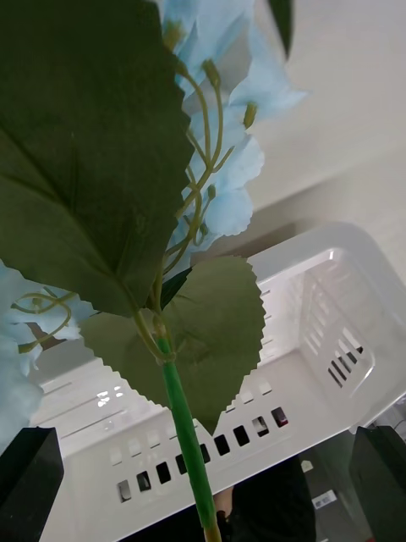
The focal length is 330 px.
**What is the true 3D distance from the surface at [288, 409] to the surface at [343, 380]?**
Approx. 96 mm

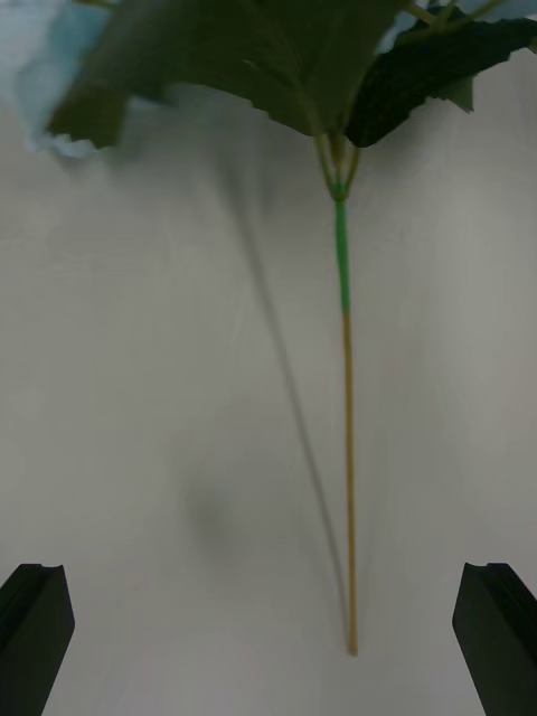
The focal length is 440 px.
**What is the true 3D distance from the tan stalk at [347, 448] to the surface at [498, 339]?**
Approx. 87 mm

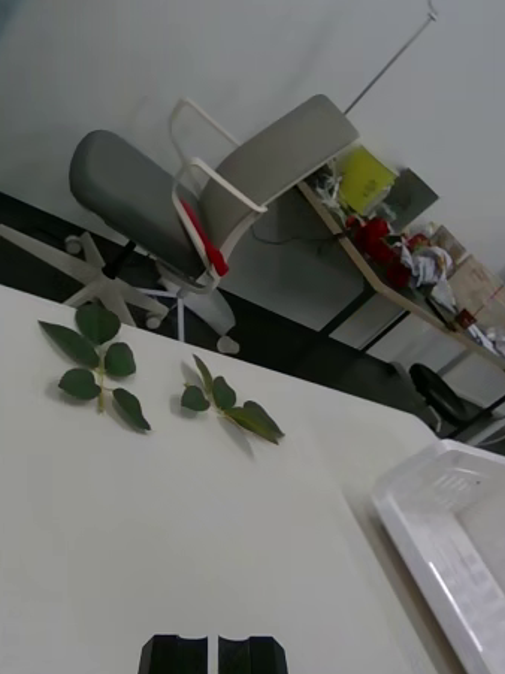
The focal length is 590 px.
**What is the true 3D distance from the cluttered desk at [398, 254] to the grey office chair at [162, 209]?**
Approx. 850 mm

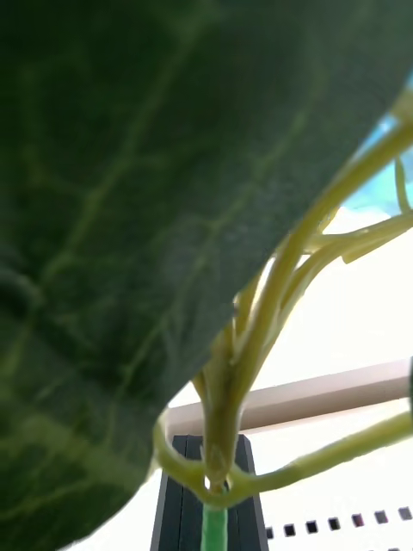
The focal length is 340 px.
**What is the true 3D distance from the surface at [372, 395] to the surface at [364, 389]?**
Approx. 13 mm

